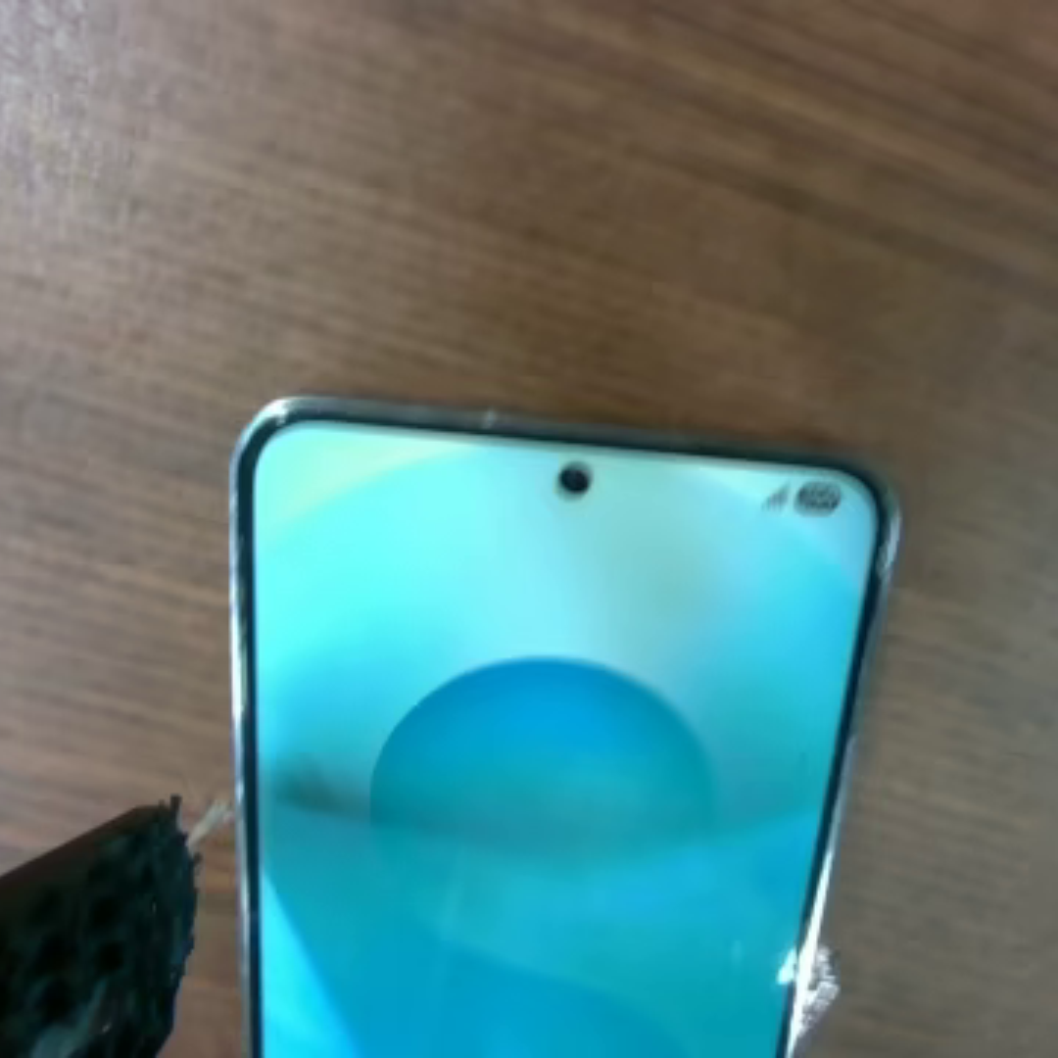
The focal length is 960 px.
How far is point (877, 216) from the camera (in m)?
0.104
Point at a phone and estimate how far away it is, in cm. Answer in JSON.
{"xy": [556, 606], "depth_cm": 10.5}
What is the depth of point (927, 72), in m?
0.101
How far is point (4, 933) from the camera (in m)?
0.069
